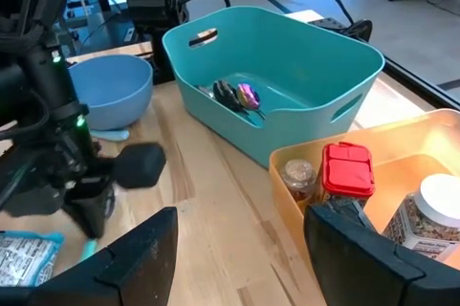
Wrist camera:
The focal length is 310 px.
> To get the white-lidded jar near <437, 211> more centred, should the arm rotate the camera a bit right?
Yes
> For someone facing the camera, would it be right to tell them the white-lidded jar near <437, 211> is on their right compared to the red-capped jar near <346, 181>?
No
